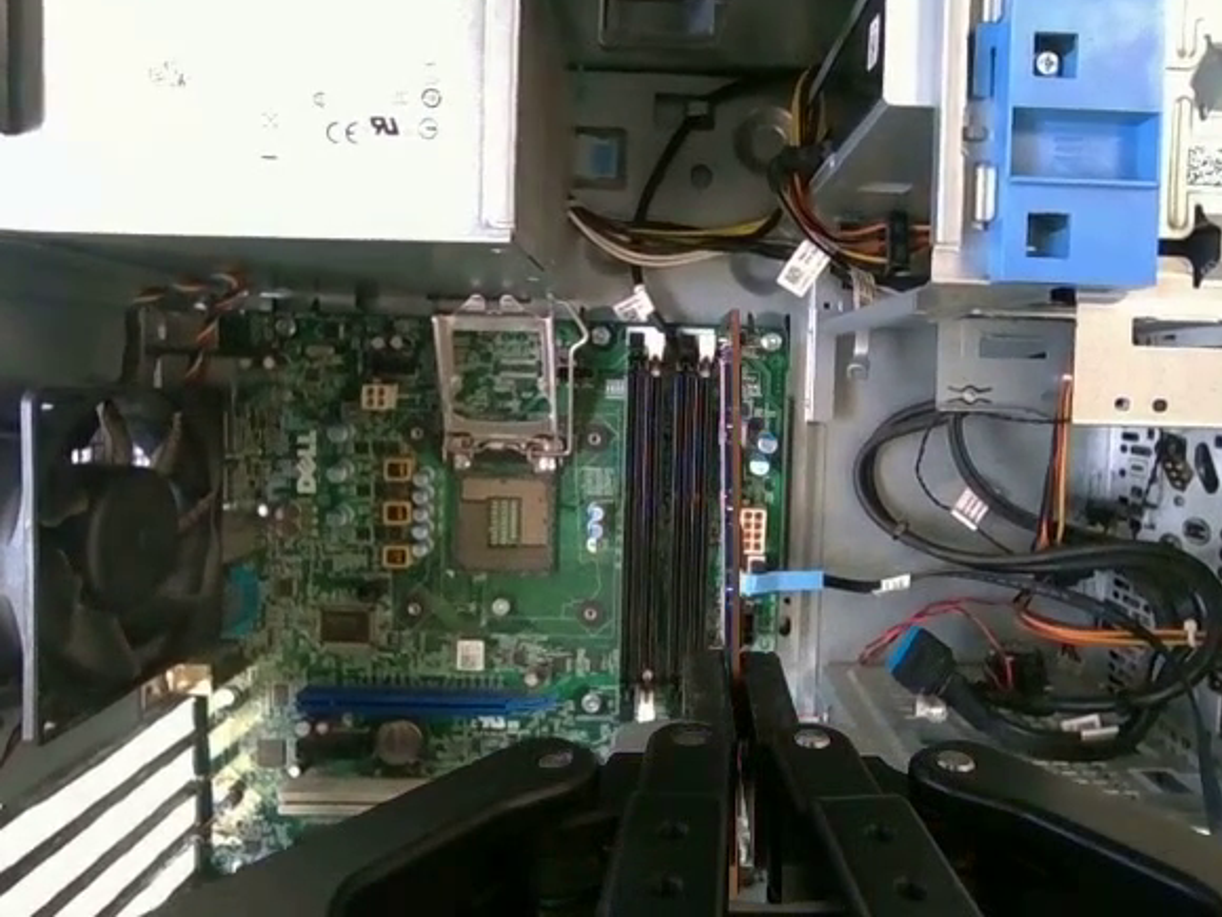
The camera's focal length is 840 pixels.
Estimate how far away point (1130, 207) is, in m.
0.201
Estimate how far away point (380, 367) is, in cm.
34.9
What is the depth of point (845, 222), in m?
0.341
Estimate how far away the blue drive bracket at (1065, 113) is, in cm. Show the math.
Actual span ≈ 4.5 cm
Opposite edges: (974, 111), (1162, 117)
Span in the image = √((1162 - 974)² + (117 - 111)²) = 188 px
Distance = focal length × actual span / span in the image = 840 × 4.5 / 188 = 20.1 cm
